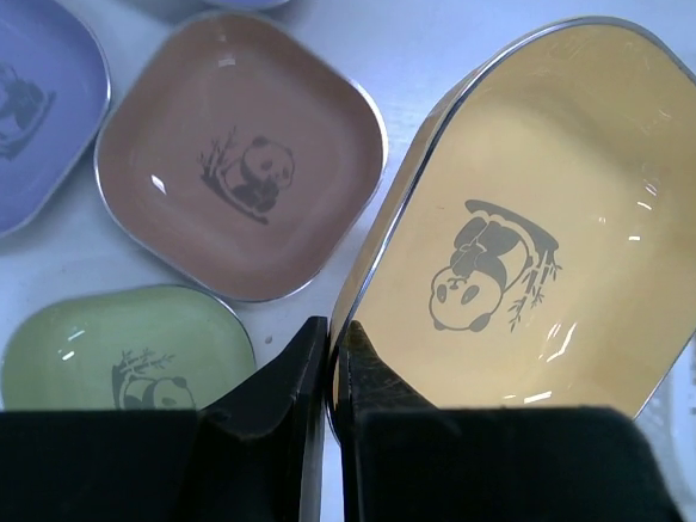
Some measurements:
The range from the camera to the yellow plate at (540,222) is 16.4 centimetres.
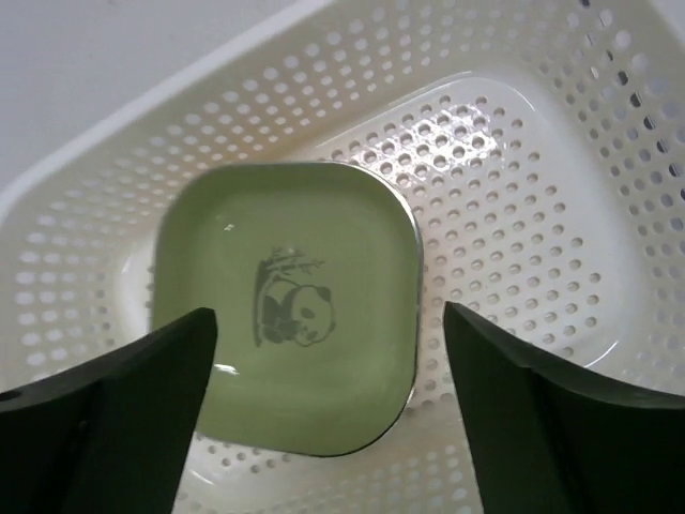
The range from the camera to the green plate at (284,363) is 24.8 centimetres.
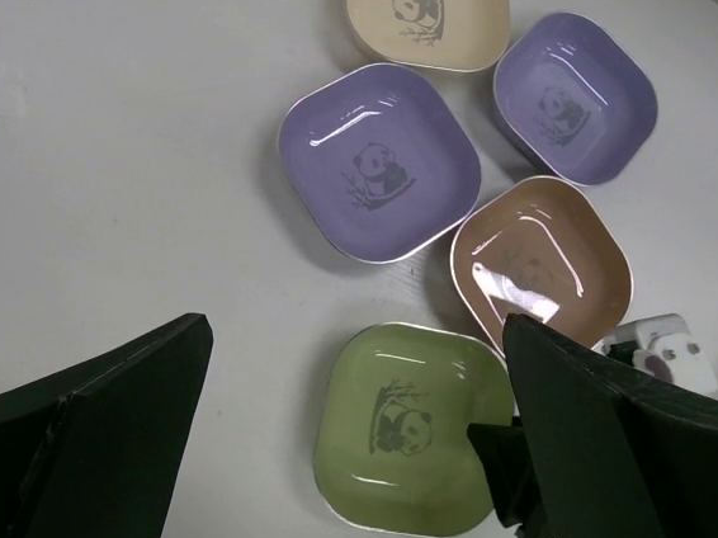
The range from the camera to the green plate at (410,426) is 38.4 centimetres.
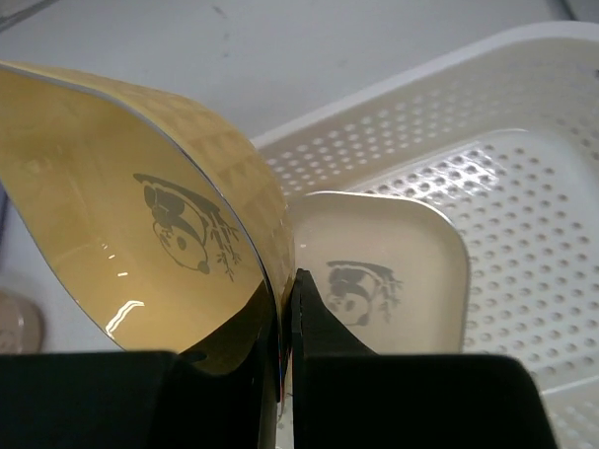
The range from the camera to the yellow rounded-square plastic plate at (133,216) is 18.2 centimetres.
